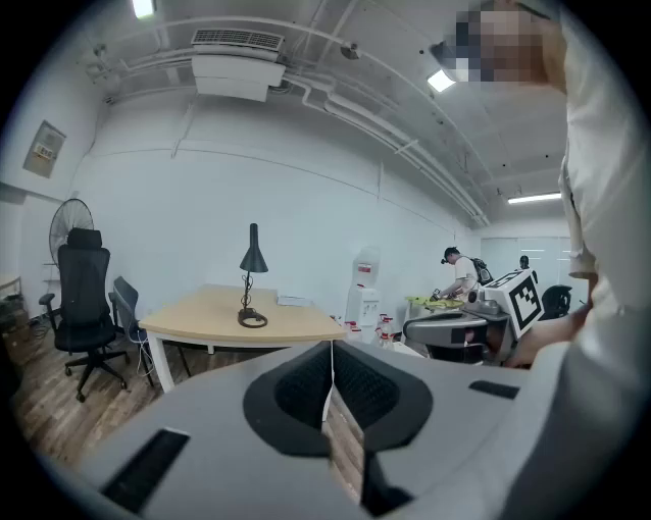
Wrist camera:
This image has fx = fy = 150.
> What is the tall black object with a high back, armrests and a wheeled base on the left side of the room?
It is an office chair.
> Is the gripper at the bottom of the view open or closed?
Closed or nearly closed
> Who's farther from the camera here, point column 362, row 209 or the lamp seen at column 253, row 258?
point column 362, row 209
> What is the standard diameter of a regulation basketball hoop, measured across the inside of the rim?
A regulation basketball hoop has an inside diameter of 18 inches, or approximately 46 centimetres.
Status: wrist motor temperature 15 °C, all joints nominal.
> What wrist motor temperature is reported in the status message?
15 °C
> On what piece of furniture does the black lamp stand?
The black lamp stands on the table with the light wooden top.
